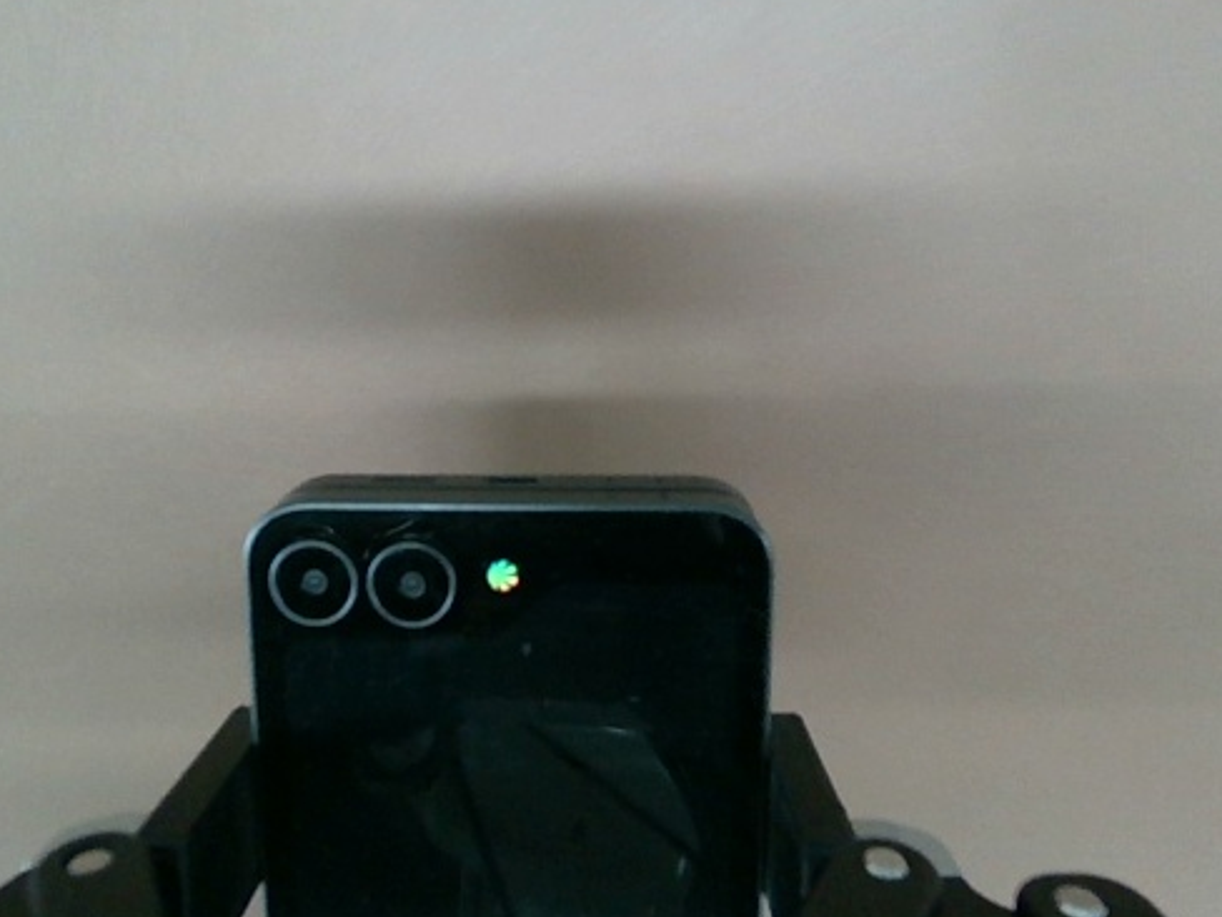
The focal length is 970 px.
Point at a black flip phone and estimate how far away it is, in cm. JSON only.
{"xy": [512, 667], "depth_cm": 13.0}
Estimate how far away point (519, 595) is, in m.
0.13
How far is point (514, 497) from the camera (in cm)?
12.9
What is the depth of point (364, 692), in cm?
13.0
